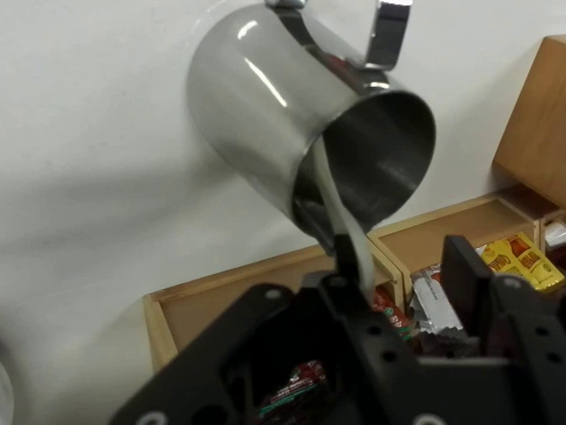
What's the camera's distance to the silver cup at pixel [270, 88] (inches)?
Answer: Around 6 in.
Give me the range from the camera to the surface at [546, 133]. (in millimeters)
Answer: Its depth is about 318 mm.
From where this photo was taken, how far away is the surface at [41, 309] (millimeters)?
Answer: Somewhere near 240 mm.
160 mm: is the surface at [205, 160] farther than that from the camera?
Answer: Yes.
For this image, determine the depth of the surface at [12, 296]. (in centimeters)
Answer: Around 23 cm.
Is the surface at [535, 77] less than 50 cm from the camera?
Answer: Yes.
